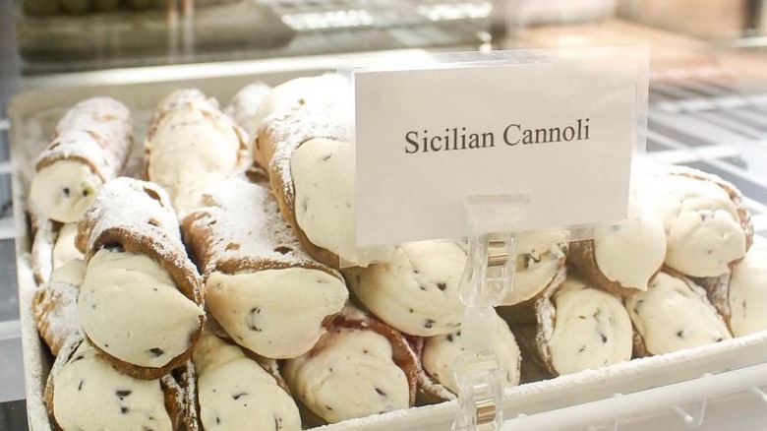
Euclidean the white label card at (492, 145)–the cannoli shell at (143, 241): 0.13 metres.
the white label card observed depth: 0.45 metres.
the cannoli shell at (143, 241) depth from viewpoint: 0.48 metres.
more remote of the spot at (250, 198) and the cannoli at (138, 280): The spot at (250, 198).
